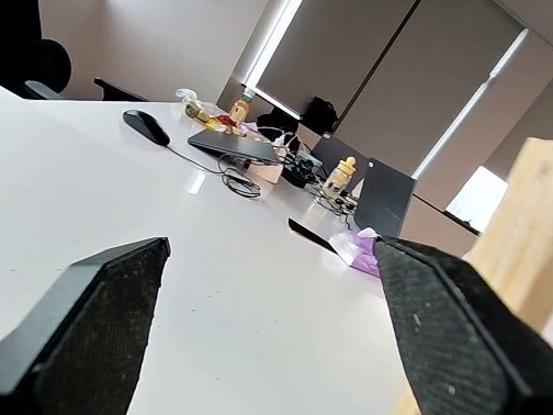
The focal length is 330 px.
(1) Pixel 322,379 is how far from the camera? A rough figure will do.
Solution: 30cm
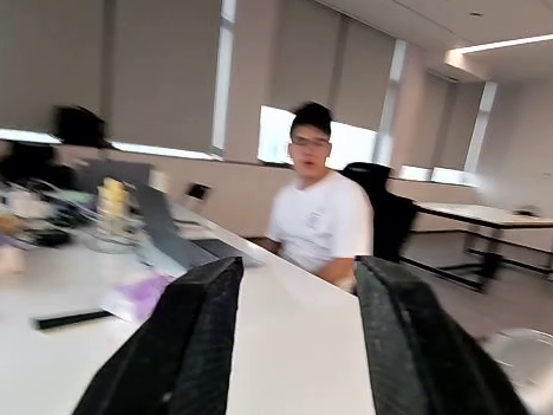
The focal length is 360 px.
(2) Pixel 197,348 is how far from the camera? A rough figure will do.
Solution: 6cm
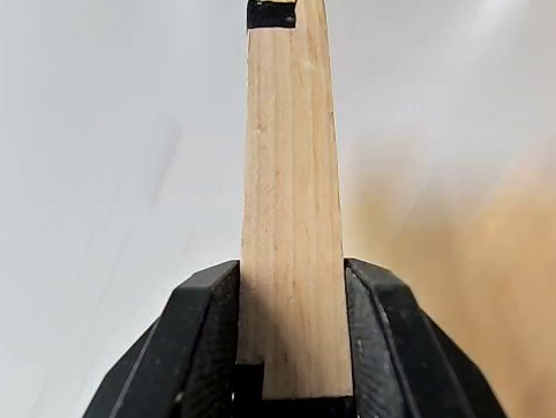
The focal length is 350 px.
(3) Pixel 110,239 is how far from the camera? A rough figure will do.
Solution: 16cm
